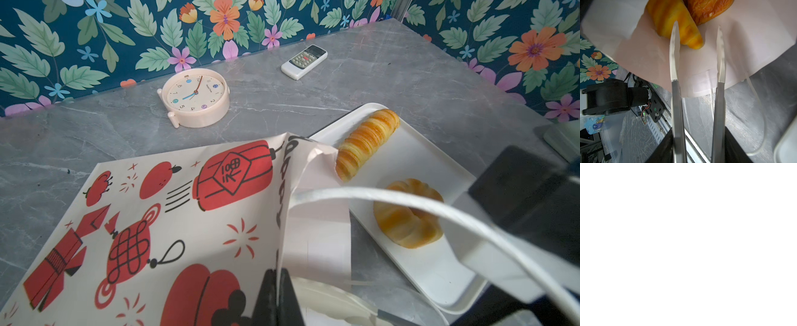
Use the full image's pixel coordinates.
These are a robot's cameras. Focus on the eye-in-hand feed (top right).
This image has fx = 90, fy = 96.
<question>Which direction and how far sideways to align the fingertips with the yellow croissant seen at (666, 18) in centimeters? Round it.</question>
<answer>5cm left</answer>
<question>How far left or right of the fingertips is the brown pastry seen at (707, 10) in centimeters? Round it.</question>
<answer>2cm right</answer>
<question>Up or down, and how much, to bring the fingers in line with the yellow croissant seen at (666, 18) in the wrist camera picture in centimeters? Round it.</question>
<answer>10cm up</answer>
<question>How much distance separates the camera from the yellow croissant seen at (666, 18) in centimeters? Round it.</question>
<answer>15cm</answer>
